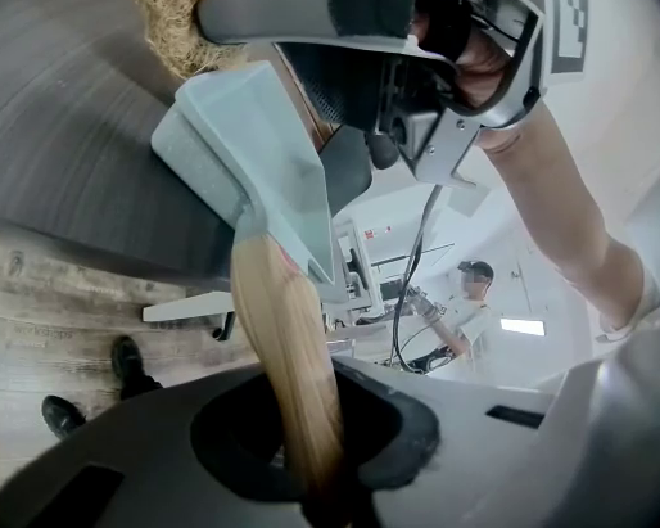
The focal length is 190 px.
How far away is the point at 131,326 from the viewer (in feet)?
1.471

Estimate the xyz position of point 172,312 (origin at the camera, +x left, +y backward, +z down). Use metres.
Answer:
(0.495, -0.487, 0.159)

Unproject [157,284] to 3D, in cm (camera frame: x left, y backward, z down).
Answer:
(69.2, -60.0, 8.6)

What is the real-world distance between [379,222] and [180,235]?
4.773 ft

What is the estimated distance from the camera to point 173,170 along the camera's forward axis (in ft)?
0.211

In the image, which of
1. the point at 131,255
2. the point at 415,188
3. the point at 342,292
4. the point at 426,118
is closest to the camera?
the point at 131,255

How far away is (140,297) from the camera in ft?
1.692

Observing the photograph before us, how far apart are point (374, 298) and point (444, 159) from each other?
1172 millimetres

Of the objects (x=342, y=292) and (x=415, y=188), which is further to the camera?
(x=415, y=188)

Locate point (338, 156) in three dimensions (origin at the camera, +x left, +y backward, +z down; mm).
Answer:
(-44, -760, -455)

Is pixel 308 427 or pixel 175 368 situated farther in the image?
pixel 175 368

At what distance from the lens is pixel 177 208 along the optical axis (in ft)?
0.221

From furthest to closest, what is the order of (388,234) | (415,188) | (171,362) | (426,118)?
(388,234), (415,188), (171,362), (426,118)

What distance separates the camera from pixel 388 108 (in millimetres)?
100

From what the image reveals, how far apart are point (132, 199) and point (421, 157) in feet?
0.466

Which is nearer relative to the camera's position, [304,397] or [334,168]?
[304,397]

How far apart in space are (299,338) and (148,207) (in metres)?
0.077

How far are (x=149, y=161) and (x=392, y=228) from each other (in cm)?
161.1

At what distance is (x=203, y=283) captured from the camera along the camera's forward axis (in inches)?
3.24

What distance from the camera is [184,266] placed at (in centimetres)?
6.6

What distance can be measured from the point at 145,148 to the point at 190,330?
0.908 m

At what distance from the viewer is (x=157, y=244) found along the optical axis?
2.18 inches

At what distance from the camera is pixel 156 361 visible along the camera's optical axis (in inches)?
19.59
